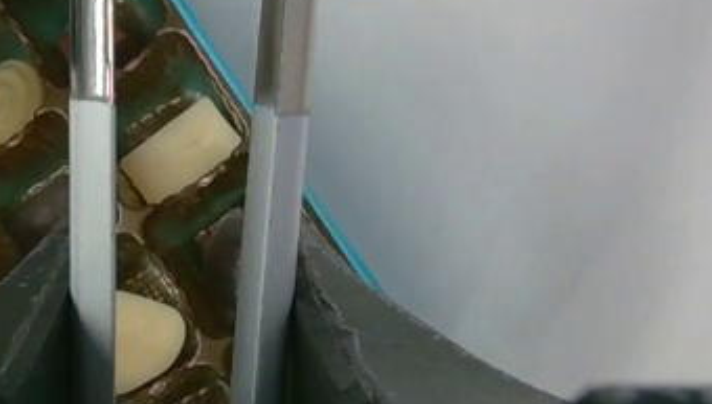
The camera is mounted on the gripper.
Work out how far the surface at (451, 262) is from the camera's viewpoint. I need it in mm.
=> 303 mm.
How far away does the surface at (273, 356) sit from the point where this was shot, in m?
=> 0.106 m.
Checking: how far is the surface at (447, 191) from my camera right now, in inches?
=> 12.0 in.
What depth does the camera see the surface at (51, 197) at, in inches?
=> 10.6 in.
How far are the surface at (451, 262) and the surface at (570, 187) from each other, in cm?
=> 4.5 cm.
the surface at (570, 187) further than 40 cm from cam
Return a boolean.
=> False
